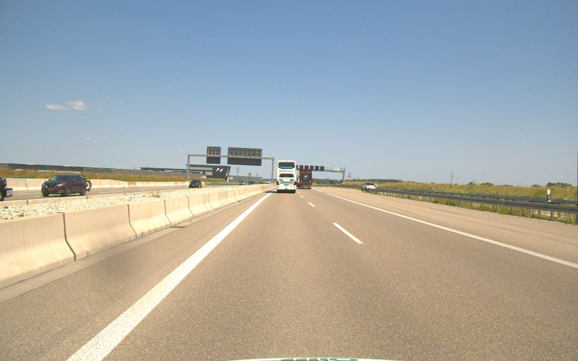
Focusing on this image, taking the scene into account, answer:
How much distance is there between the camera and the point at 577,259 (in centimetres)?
992

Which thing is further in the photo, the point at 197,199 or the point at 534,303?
the point at 197,199

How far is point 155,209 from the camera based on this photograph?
14681 millimetres

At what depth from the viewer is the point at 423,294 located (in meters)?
6.60

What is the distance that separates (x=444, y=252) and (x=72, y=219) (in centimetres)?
771

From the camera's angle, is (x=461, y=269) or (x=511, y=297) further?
(x=461, y=269)

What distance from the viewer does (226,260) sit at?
9.13 meters

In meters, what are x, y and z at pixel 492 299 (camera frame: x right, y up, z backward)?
(2.62, -1.53, -6.40)

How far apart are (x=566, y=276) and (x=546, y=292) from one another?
4.88 feet

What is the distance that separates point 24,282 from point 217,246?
15.0 feet

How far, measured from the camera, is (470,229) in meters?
15.9

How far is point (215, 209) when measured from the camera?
24.9 meters

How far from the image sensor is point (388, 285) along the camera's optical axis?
7.17 meters

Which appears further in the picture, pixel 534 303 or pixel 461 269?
pixel 461 269

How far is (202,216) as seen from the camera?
20.6 metres

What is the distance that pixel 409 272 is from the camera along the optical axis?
8293mm

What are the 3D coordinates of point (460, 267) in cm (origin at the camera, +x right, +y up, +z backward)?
(300, -155, -878)

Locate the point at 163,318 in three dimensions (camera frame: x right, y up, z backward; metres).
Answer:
(-1.45, -1.50, -5.41)

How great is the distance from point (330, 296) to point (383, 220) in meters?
13.1

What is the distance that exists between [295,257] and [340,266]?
123cm

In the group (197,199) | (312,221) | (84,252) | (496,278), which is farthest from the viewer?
(197,199)

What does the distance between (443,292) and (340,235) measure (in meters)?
7.26

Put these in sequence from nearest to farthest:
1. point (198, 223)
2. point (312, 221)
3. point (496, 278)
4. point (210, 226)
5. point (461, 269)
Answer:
point (496, 278) < point (461, 269) < point (210, 226) < point (198, 223) < point (312, 221)
